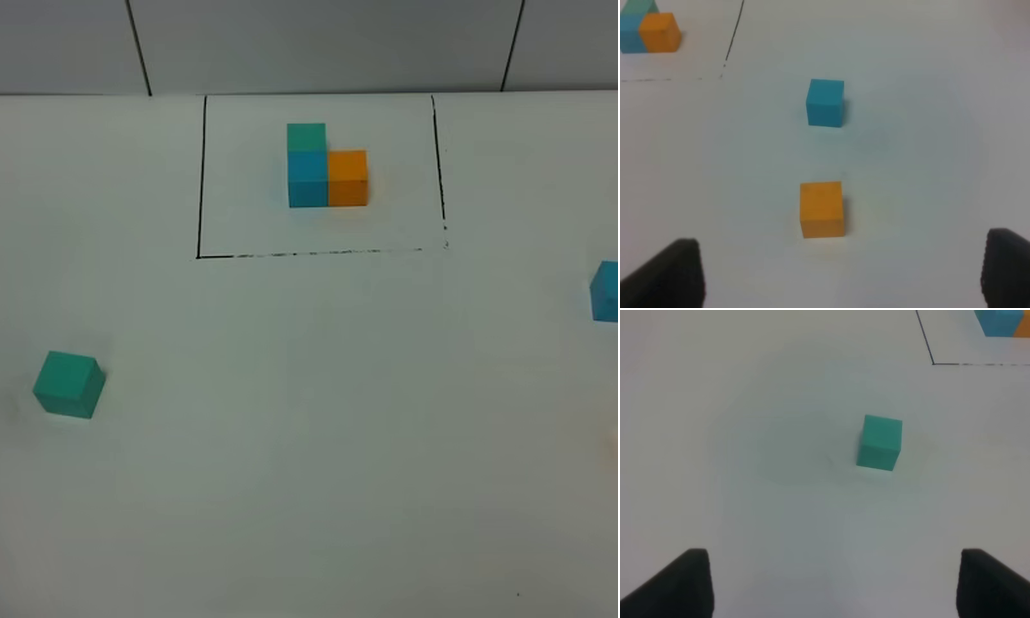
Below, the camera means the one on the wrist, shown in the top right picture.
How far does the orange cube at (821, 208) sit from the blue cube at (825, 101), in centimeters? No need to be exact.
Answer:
About 14 cm.
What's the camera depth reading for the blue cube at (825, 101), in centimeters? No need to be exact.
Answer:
Somewhere near 45 cm.
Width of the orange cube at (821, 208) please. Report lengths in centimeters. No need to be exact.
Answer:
4 cm, roughly.
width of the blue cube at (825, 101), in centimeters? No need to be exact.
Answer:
About 4 cm.
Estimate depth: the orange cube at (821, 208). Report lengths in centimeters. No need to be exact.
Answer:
Somewhere near 36 cm.
